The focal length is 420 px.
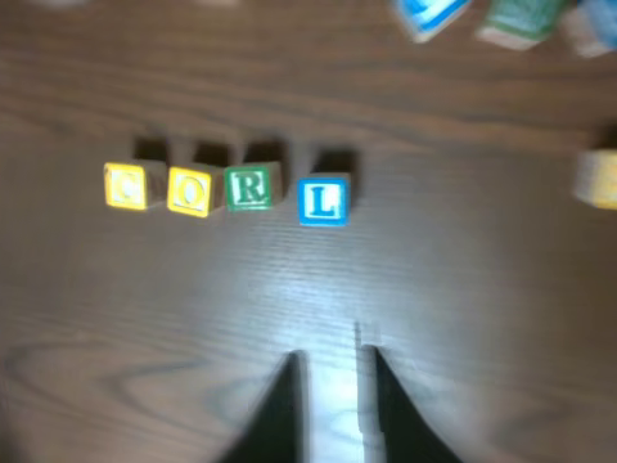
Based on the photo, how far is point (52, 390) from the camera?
0.40 m

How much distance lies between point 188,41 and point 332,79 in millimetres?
103

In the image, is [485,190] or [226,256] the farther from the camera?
[226,256]

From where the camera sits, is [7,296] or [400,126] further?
[7,296]

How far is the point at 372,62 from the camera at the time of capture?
264 mm

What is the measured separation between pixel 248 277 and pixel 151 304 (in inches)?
3.64

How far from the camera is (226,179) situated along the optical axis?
0.903 ft

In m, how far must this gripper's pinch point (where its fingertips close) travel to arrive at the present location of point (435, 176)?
0.21

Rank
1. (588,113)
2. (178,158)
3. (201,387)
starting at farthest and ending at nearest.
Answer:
(201,387)
(178,158)
(588,113)

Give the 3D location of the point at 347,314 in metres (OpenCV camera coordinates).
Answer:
(0.030, 0.062, 0.313)

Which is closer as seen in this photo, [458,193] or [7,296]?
[458,193]

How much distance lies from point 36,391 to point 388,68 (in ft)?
1.41

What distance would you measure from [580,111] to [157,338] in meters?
0.35

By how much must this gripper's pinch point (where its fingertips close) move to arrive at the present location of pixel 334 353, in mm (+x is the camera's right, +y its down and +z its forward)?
(17, 60, 229)

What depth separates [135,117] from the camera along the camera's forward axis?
31.1 centimetres

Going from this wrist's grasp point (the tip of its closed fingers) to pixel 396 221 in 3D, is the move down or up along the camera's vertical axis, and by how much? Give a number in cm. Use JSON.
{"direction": "up", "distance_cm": 4.1}

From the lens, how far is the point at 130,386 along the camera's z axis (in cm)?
37.9

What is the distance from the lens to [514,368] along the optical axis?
0.965 feet

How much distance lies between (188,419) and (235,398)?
0.06 m

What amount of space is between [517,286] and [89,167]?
1.081ft

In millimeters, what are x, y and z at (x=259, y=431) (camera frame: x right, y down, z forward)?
(-7, 30, 63)

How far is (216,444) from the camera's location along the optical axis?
374mm

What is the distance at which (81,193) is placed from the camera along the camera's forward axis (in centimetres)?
33.9

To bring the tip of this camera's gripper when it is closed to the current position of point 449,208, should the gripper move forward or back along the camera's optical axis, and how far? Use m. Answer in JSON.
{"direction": "forward", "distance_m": 0.182}

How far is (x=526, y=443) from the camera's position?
12.06 inches

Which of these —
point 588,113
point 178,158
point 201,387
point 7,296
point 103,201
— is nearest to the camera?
point 588,113

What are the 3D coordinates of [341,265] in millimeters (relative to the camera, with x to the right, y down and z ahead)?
(24, 25, 305)
